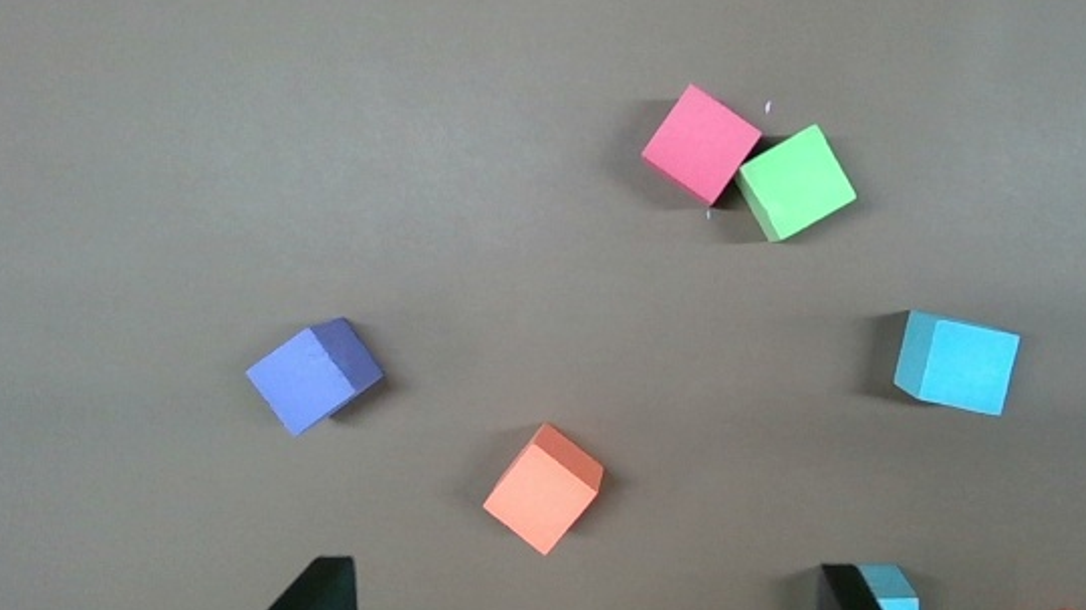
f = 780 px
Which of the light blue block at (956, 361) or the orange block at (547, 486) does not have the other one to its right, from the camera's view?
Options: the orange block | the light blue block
the light blue block
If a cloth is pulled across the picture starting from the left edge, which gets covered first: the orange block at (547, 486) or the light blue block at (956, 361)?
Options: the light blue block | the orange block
the orange block
